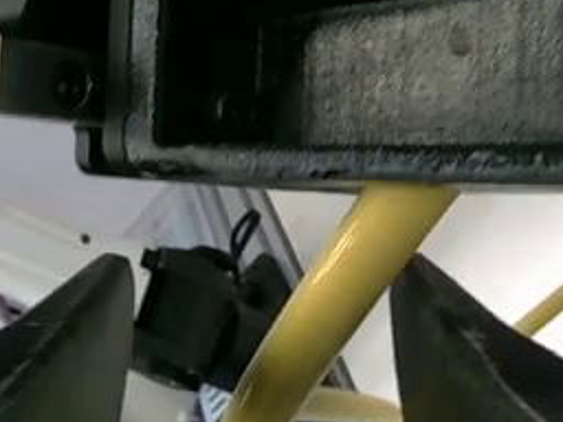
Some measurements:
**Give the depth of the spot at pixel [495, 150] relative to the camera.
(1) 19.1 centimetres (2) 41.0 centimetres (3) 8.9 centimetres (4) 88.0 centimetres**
(3) 8.9 centimetres

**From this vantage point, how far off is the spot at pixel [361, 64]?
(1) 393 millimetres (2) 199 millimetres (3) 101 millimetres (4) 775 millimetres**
(3) 101 millimetres

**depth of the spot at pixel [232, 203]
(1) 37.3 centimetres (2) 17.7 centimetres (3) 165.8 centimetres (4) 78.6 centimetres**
(4) 78.6 centimetres

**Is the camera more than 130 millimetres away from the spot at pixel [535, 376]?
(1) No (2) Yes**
(1) No

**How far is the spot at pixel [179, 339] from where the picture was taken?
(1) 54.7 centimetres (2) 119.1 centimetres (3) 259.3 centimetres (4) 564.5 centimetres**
(1) 54.7 centimetres

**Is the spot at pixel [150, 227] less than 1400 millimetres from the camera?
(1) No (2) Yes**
(2) Yes

